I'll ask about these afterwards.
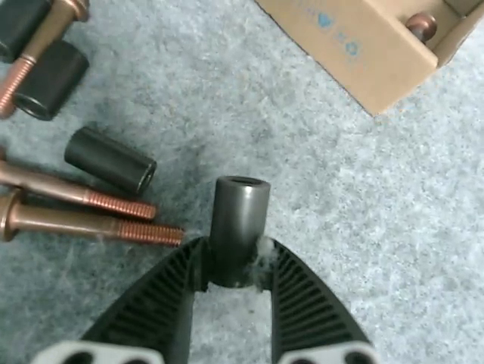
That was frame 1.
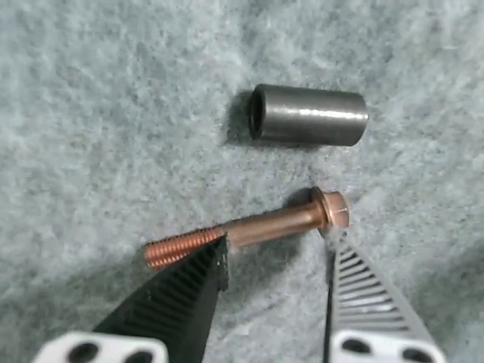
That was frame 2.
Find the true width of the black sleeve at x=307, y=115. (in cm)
1.6 centimeters
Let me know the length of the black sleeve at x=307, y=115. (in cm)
3.6 centimeters
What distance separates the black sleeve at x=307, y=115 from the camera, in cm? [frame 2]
9.8 centimeters
